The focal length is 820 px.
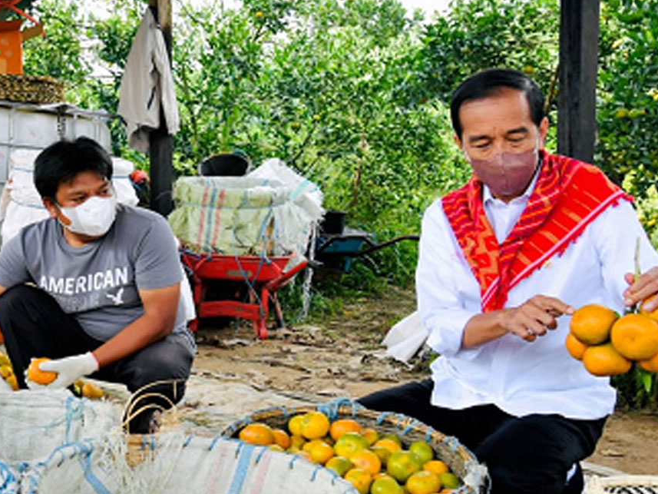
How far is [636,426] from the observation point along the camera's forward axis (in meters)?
4.40

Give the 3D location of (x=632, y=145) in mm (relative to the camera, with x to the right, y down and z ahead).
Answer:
(1943, -649, 5248)

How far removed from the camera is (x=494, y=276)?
2.50 meters

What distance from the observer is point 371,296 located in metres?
9.11

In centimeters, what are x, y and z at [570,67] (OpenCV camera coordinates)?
(119, -89, 404)

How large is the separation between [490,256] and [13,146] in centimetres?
463

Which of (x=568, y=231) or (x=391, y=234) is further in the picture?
(x=391, y=234)

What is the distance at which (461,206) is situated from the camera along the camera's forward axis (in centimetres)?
268

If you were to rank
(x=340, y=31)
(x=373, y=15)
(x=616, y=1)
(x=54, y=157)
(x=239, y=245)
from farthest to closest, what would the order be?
1. (x=373, y=15)
2. (x=340, y=31)
3. (x=239, y=245)
4. (x=616, y=1)
5. (x=54, y=157)

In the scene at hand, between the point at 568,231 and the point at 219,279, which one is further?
the point at 219,279

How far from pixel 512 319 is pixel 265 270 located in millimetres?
4391

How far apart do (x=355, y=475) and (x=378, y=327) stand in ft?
17.3

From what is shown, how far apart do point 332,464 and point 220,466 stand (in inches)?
13.9

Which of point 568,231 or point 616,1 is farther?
point 616,1

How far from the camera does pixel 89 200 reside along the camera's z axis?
2.99 metres

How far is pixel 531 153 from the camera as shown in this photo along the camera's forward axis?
2.45 meters

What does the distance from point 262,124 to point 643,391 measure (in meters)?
6.11

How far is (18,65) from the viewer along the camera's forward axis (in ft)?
21.6

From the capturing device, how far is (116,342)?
3.05 metres

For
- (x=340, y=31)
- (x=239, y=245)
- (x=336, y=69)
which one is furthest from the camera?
(x=340, y=31)

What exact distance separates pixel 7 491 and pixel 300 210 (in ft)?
18.1

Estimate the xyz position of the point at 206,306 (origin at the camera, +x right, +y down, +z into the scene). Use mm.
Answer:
(-996, 489, 6641)

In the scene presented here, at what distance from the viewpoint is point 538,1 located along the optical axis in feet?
20.7
